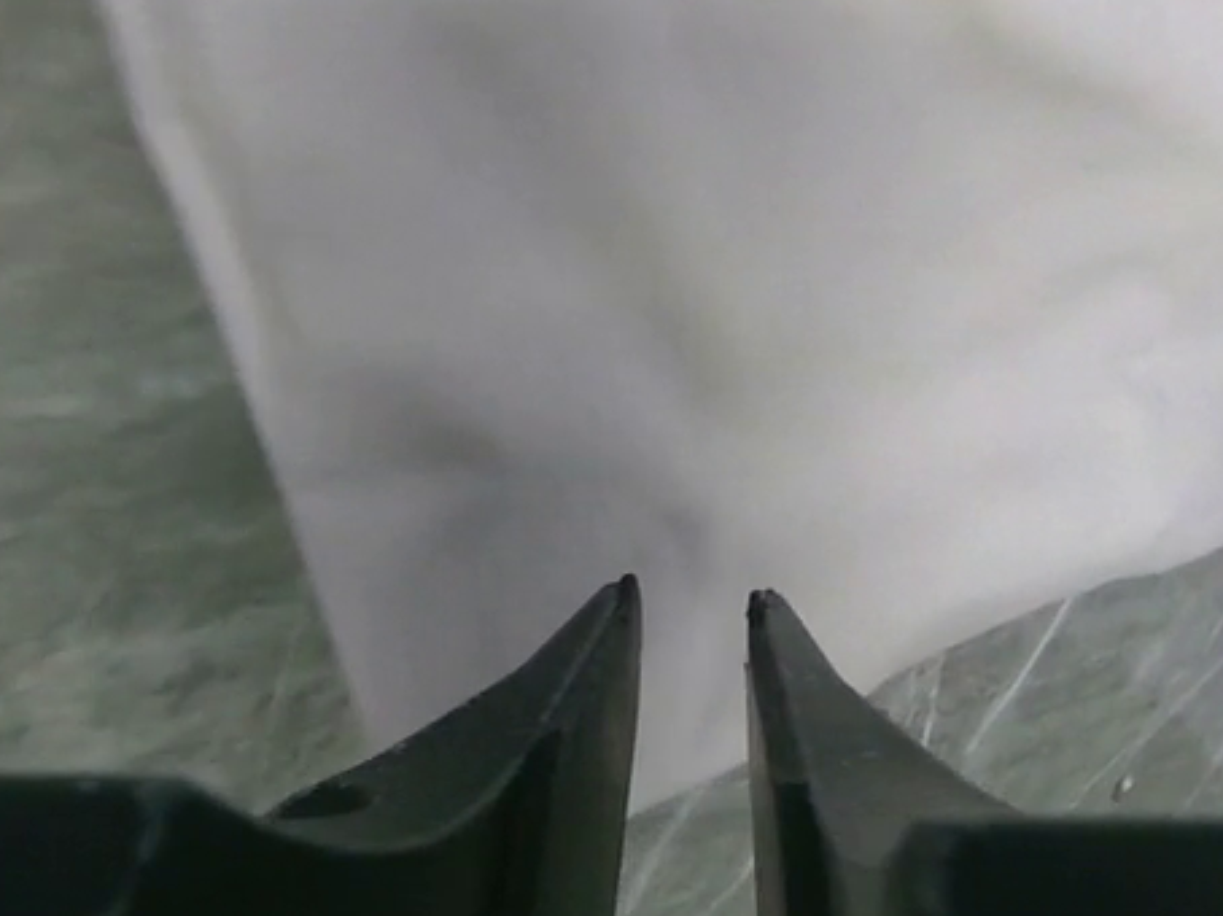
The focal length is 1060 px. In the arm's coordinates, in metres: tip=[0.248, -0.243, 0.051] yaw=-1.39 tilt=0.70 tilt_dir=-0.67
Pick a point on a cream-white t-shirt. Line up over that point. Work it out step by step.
Cream-white t-shirt: at (820, 238)
Spot straight below the gripper: (579, 506)
Gap right in the picture ≈ 0.040 m
Gap up in the picture ≈ 0.042 m
Picture right, in the arm's axes = (cos(yaw), sin(yaw)) = (cos(-1.39), sin(-1.39)) = (0.180, -0.984)
Picture up, in the arm's axes = (-sin(yaw), cos(yaw)) = (0.984, 0.180)
Move = gap right · picture right + gap up · picture up = 0.040 · (0.180, -0.984) + 0.042 · (0.984, 0.180) = (0.049, -0.032) m
New position = tip + move = (0.248, -0.243) + (0.049, -0.032) = (0.297, -0.275) m
Distance to move = √(0.049² + (-0.032)²) = 0.059 m
Lined up to begin with (within 0.02 m)? 0.059 ≥ 0.02, so no
